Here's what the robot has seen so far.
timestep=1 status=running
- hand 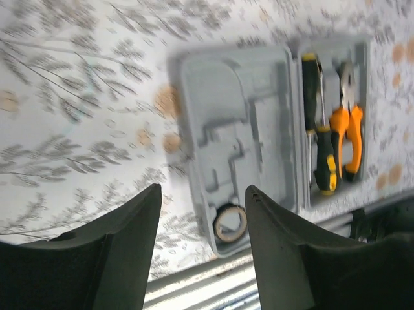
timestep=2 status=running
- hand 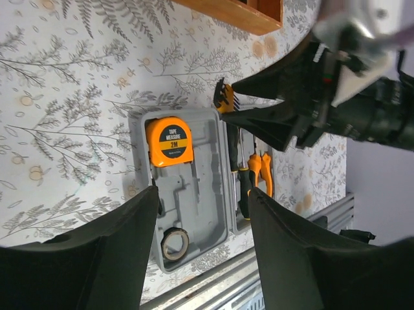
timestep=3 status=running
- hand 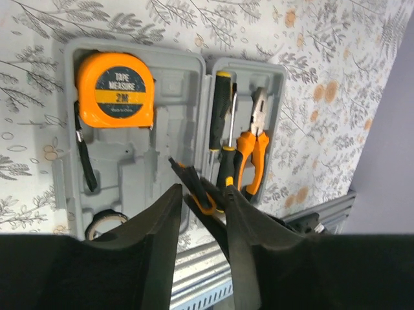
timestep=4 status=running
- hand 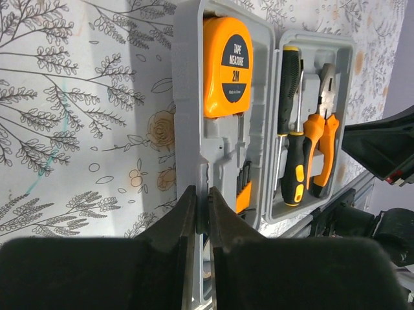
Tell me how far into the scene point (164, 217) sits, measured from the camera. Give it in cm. 9.5cm
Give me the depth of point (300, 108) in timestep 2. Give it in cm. 19.4cm
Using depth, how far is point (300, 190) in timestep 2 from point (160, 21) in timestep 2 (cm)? 44.4cm
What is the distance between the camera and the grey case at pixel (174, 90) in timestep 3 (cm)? 24.7cm
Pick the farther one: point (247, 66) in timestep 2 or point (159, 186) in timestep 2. point (247, 66) in timestep 2
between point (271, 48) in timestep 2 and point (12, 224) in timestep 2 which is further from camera point (271, 48) in timestep 2
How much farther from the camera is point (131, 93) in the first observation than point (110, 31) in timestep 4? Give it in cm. 6.8cm
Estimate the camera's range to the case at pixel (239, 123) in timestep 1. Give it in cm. 24.8cm
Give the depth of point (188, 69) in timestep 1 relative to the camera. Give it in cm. 22.4cm
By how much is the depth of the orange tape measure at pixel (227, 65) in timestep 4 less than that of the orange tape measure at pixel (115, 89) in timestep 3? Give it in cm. 4.6cm
